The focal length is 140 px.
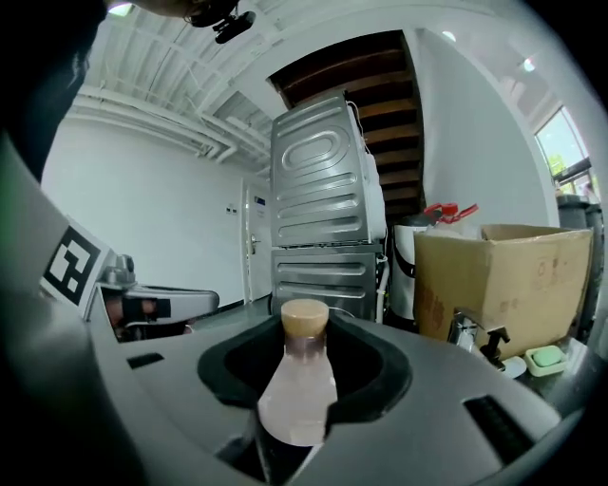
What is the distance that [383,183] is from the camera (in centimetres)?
162.2

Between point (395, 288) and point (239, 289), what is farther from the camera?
point (239, 289)

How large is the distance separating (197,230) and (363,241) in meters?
1.924

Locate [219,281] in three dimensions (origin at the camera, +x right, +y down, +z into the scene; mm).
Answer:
(-1197, 525, 1805)

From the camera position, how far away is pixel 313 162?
61.4 cm

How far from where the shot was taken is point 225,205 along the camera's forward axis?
1.951 metres

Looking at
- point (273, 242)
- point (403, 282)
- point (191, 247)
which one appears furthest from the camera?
point (191, 247)

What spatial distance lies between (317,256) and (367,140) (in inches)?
57.67

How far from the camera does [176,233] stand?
4.422ft

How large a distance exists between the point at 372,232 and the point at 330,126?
535 mm

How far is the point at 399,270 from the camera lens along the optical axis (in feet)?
3.387

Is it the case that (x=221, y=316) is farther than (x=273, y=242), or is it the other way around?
(x=221, y=316)

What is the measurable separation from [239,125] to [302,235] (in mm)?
1679

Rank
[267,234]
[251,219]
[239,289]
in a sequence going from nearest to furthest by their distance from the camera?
[239,289], [251,219], [267,234]

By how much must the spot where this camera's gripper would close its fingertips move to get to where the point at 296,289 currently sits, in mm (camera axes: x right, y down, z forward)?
(-34, 158, 547)

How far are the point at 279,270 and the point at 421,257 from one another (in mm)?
654

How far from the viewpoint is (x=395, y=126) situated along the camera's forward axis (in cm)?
109.8

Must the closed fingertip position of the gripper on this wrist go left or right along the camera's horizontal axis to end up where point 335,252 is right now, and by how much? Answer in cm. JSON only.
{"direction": "right", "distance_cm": 12.8}

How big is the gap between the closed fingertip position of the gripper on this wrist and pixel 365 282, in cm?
48.0

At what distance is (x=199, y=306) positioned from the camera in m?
0.127

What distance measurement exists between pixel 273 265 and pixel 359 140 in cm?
72.5

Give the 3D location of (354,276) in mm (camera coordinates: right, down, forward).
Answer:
(190, 127, 533)

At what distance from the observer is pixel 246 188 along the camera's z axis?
89.59 inches

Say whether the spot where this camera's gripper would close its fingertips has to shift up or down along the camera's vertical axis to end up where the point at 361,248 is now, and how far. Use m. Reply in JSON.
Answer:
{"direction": "up", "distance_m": 0.037}

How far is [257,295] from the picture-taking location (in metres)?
2.331

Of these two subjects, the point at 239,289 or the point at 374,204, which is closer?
the point at 374,204

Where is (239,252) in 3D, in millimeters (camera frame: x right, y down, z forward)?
(-1028, 127, 2131)
